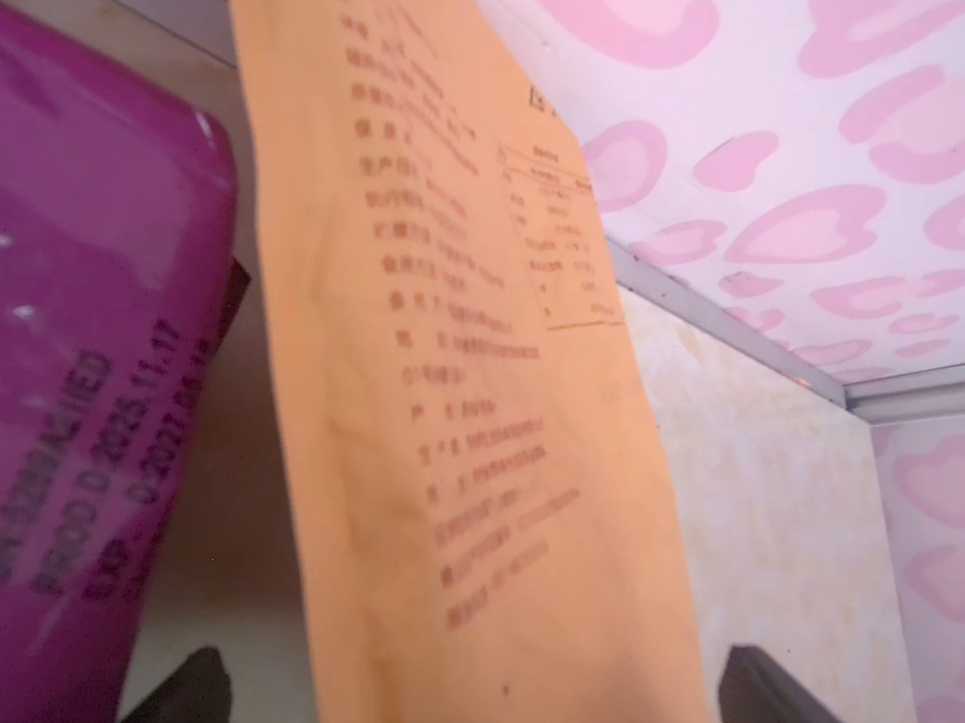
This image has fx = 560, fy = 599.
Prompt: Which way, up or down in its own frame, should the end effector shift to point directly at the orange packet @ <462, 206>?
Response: Up.

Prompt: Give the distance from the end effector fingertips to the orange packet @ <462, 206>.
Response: 8.2 centimetres.

